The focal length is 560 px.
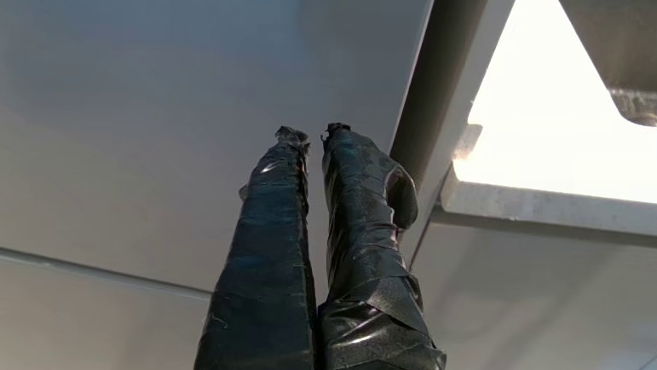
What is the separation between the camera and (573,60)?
2.063 ft

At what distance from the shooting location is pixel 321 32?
0.26m

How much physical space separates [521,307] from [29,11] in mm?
556

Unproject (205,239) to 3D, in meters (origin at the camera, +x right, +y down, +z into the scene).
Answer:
(-0.085, 0.038, 0.375)

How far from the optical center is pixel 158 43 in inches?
10.51

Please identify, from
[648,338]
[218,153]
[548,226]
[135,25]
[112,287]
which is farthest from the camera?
[648,338]

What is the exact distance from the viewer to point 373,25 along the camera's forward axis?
0.25 meters

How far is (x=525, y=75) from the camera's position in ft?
1.96

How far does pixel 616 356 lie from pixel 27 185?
2.202 ft

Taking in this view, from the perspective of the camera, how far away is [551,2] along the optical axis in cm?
71.9

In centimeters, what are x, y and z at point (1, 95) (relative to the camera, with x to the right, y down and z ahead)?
(-18.8, -5.2, 29.9)

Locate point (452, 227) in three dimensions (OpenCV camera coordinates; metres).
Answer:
(0.113, 0.040, 0.535)

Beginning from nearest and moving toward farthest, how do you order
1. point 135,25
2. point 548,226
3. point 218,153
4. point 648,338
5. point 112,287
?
1. point 135,25
2. point 218,153
3. point 112,287
4. point 548,226
5. point 648,338

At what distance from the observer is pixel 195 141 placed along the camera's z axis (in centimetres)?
31.1

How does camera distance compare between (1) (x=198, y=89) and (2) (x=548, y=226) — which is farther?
(2) (x=548, y=226)

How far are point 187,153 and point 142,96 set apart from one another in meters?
0.04

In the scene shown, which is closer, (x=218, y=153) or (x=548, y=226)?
(x=218, y=153)

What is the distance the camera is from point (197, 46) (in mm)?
266

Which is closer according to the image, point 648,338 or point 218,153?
point 218,153

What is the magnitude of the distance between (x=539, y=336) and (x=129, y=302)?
472 mm

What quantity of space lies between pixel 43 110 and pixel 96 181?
0.06m

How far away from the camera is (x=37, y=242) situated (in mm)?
398

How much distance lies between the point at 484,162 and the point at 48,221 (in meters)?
0.35
